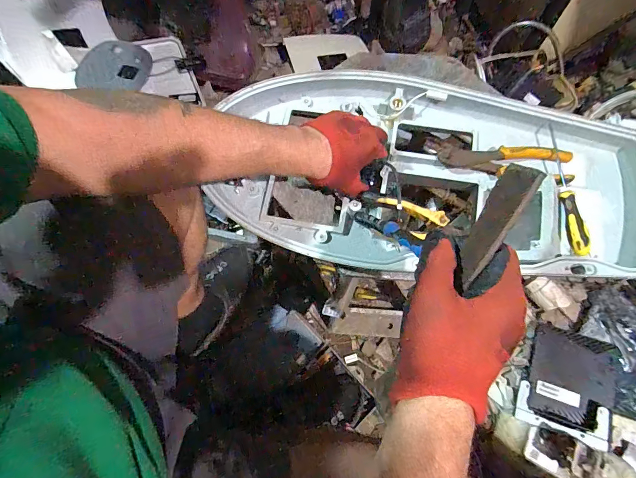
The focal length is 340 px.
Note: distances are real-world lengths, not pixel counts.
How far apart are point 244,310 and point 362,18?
972 mm

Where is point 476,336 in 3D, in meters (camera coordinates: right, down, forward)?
(0.102, 0.063, 0.215)

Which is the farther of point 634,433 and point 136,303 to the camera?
point 634,433

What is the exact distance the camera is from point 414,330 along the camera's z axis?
0.751 ft

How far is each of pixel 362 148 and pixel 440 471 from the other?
321 millimetres

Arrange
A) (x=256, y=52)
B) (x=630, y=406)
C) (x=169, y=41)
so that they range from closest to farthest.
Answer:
(x=630, y=406) → (x=169, y=41) → (x=256, y=52)

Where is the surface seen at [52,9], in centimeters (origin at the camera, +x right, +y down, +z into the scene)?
(-57.0, -49.3, 75.2)

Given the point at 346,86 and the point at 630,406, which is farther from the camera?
the point at 630,406

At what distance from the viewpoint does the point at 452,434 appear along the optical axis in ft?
0.668

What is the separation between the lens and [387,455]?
8.45 inches

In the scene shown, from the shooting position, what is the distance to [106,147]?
28.2 cm

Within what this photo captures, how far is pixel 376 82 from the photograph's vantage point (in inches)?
19.34

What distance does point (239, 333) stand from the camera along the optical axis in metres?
0.739

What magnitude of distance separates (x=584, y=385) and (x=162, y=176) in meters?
0.854

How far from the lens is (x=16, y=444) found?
221mm

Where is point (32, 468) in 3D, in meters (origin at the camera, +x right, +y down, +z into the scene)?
(-0.179, 0.144, 0.221)

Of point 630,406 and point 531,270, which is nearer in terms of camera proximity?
point 531,270

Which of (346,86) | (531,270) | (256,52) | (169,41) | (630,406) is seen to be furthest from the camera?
(256,52)

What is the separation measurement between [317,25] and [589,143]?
1000mm

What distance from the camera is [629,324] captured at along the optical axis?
0.707 m

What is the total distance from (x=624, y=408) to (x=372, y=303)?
53.1cm

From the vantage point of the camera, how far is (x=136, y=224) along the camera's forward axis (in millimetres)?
388

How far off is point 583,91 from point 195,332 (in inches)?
49.75
